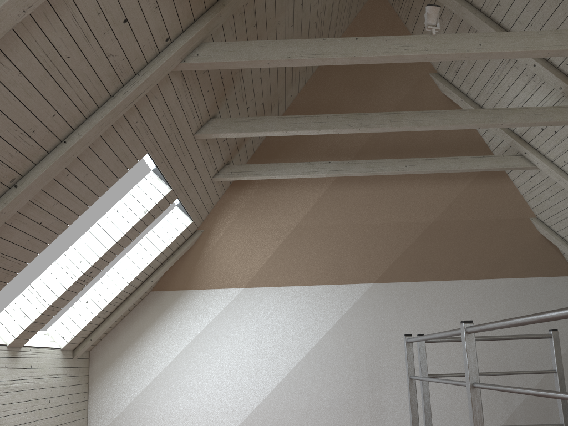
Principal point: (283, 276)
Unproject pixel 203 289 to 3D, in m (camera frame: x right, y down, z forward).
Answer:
(-0.63, 0.10, 3.79)

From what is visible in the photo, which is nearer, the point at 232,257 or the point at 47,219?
the point at 47,219

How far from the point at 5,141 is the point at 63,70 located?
11.7 inches

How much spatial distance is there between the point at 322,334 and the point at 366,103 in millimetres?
1685

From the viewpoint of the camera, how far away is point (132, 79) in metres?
1.81

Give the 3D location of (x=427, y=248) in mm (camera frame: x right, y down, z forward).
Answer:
(1078, -212, 3669)

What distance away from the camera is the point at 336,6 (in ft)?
8.78

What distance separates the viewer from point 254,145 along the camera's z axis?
3232 mm

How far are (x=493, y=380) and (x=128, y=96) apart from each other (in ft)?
10.5

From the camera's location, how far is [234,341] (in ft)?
12.2

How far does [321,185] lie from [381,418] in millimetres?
1765

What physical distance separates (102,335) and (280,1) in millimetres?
2612

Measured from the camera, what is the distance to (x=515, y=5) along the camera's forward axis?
92.7 inches

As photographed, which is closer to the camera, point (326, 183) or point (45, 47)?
point (45, 47)

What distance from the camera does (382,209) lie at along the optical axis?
3528 millimetres

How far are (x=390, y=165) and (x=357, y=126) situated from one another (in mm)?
671

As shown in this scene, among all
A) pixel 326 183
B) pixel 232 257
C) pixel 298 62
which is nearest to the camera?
pixel 298 62

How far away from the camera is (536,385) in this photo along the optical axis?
365cm

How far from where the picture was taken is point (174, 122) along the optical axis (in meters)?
2.26

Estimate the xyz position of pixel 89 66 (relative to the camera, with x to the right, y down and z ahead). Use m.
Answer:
(-0.64, -0.69, 1.61)

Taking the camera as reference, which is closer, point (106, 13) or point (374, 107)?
point (106, 13)

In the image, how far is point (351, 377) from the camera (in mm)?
3672

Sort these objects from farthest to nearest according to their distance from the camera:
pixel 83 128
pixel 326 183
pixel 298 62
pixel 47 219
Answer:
pixel 326 183
pixel 47 219
pixel 298 62
pixel 83 128
